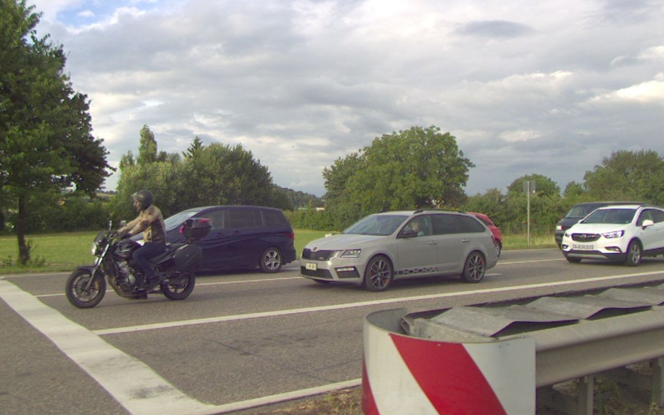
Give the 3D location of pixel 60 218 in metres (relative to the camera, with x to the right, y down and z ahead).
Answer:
(-35.78, 1.50, 69.20)

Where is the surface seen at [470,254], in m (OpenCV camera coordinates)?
(2.79, 0.92, 11.90)

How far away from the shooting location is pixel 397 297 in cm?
882

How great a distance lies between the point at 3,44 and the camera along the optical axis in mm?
16014

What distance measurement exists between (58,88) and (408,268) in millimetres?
15431

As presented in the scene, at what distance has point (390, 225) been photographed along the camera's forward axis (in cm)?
1076

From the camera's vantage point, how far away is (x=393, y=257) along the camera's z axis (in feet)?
34.6

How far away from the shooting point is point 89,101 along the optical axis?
20.9 metres

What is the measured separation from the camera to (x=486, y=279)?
449 inches

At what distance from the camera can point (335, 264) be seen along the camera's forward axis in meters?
9.99

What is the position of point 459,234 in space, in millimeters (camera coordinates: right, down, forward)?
(2526, 506, 11698)

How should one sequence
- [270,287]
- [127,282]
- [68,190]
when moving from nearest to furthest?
[127,282] < [270,287] < [68,190]

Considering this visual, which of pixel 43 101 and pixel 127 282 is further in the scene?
pixel 43 101

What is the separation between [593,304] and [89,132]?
21.3 m

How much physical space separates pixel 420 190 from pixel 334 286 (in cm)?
6588

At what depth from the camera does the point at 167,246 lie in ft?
28.0

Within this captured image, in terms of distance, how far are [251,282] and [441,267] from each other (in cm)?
378

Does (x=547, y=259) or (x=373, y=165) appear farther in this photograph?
(x=373, y=165)

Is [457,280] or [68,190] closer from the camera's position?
[457,280]

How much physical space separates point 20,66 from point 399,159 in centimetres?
6295

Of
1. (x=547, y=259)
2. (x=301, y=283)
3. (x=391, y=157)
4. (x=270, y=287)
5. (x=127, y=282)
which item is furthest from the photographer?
(x=391, y=157)

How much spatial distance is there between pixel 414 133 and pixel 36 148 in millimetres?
62383

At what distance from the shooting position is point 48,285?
9.56 meters
